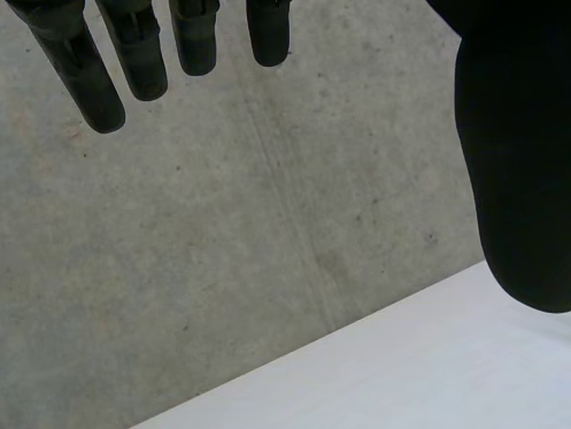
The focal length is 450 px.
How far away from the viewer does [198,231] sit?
0.647 metres

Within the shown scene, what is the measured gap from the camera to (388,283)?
735mm

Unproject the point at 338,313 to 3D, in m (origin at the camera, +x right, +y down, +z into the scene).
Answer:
(0.083, 0.157, 0.711)

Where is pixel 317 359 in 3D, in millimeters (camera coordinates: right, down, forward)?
(45, 203, 624)

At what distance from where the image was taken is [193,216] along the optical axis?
2.115 ft

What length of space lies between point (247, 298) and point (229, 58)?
0.351 m

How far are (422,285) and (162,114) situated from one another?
0.491m

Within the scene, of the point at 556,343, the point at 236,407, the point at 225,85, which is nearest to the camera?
the point at 556,343

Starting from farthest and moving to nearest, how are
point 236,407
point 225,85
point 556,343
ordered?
point 225,85
point 236,407
point 556,343

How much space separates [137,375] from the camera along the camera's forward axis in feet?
2.052

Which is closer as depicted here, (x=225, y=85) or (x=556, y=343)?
(x=556, y=343)

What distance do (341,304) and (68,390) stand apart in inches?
16.25

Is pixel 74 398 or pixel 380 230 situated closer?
pixel 74 398

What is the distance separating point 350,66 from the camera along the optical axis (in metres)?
0.708

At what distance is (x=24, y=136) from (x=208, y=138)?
23.7cm

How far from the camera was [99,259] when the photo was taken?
609 mm

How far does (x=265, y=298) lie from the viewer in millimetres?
677

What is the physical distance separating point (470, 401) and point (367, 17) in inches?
22.41

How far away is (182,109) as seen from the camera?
0.638 metres

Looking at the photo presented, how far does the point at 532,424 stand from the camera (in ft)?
1.188

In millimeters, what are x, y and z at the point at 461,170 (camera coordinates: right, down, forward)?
(298, -74, 768)

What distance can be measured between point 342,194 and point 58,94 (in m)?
0.425

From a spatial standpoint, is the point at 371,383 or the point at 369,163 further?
the point at 369,163
